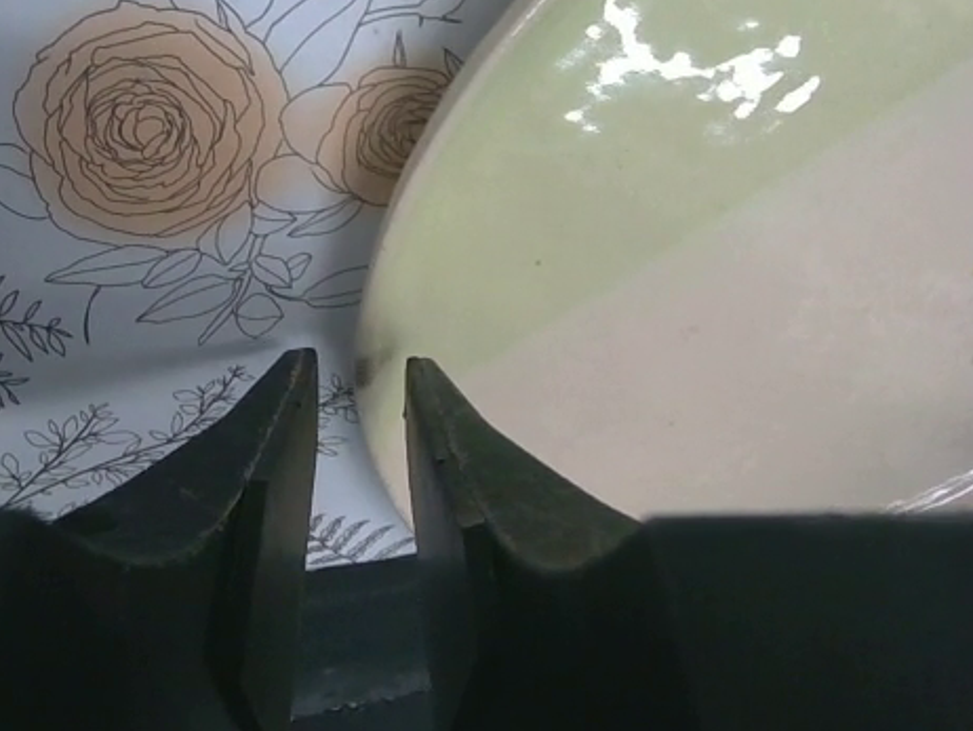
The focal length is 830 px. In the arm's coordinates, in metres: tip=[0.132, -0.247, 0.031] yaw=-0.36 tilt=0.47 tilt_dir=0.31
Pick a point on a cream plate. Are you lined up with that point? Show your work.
Cream plate: pixel (723, 224)
Going straight down, the gripper lands at: (332, 328)
Gap right in the picture ≈ 0.073 m
Gap up in the picture ≈ 0.019 m
Picture right, in the arm's axes = (cos(yaw), sin(yaw)) = (cos(-0.36), sin(-0.36)) = (0.936, -0.352)
Picture up, in the arm's axes = (-sin(yaw), cos(yaw)) = (0.352, 0.936)
Move = gap right × picture right + gap up × picture up = 0.073 × (0.936, -0.352) + 0.019 × (0.352, 0.936) = (0.075, -0.008) m
Goal = tip + move = (0.132, -0.247) + (0.075, -0.008) = (0.207, -0.255) m
Length of the move = √(0.075² + (-0.008)²) = 0.075 m
Lined up (within 0.02 m)? 0.075 ≥ 0.02, so no
